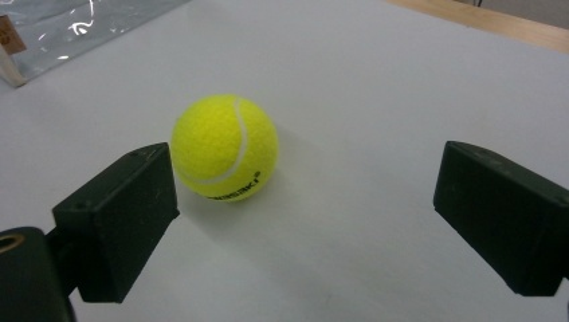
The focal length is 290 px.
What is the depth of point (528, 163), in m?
0.214
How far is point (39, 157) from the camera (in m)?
0.228
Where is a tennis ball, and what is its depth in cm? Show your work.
Location: (224, 146)
Edge pixels: (224, 94), (224, 200)
Apparent span = 200 − 94 = 106 px
Real span ≈ 6.3 cm
Depth = focal length × real span / apparent span = 290 × 6.3 / 106 = 17.2 cm
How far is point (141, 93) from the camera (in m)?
0.271
